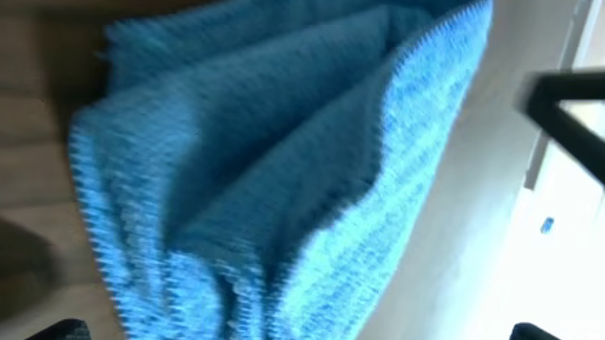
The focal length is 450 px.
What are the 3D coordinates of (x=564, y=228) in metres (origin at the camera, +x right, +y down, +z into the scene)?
(1.927, 0.433, 3.310)

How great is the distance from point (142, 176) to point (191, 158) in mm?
11

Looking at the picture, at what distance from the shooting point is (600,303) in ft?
10.781

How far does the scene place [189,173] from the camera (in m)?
0.094

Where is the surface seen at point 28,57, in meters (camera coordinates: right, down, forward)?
(-0.052, -0.021, 0.084)

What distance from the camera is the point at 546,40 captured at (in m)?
0.581

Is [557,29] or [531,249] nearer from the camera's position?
[557,29]

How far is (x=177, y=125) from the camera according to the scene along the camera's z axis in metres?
0.091

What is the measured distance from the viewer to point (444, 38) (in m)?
0.118

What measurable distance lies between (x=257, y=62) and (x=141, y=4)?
0.029 meters

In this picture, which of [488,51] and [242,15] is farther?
[488,51]

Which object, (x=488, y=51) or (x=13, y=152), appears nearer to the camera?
(x=13, y=152)

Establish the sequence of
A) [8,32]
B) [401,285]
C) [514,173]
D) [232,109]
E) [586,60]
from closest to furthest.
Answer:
[8,32] < [232,109] < [401,285] < [514,173] < [586,60]

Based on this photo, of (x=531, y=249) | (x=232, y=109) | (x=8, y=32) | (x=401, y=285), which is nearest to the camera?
(x=8, y=32)

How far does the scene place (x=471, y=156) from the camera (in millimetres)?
422

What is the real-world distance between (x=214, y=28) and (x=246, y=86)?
0.019 m

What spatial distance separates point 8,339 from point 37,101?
5.3 centimetres

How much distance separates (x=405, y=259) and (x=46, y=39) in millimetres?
295

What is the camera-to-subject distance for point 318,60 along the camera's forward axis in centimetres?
11.9

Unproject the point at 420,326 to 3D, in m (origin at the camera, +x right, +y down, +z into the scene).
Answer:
(0.123, 0.164, 0.464)

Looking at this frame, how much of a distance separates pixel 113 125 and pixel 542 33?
1.923ft

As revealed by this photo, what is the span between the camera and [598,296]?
3281 millimetres

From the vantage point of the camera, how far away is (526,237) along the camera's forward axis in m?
3.432
